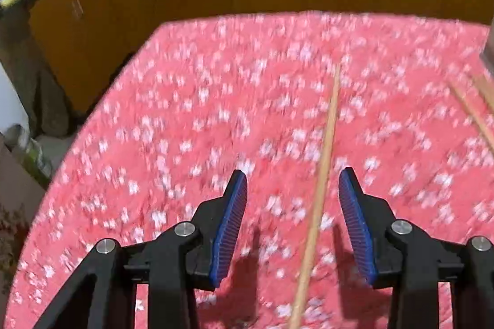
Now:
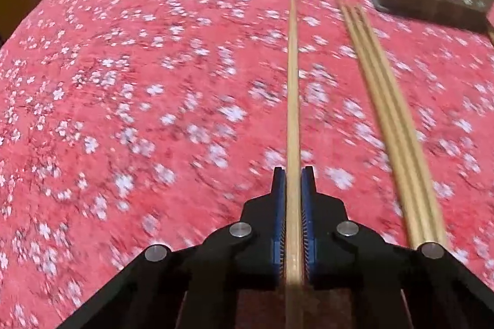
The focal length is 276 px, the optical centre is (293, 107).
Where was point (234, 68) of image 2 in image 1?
[426, 141]
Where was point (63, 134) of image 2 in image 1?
[274, 211]
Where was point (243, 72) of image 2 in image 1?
[434, 144]
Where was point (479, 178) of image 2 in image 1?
out of view
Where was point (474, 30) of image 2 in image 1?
out of view
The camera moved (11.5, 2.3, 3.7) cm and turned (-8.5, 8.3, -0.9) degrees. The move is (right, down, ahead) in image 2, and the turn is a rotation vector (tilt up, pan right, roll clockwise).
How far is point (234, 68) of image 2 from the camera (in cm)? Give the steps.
Match in image 1: (426, 141)
Lens distortion: too large to triangulate
Estimated depth ≈ 17.7 cm
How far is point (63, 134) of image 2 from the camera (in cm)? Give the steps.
Match in image 1: (274, 211)
Lens distortion: too large to triangulate
Estimated depth ≈ 13.4 cm
